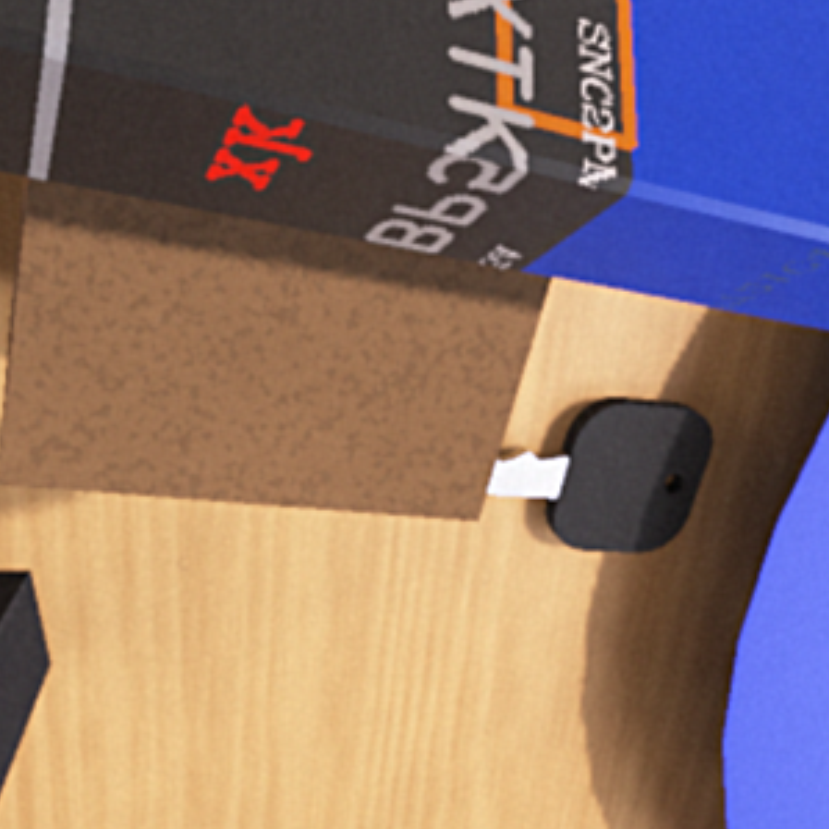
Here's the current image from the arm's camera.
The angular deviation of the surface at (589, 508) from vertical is 90°.
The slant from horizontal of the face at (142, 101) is 54°.
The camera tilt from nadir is 30°.
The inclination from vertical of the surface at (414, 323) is 90°.
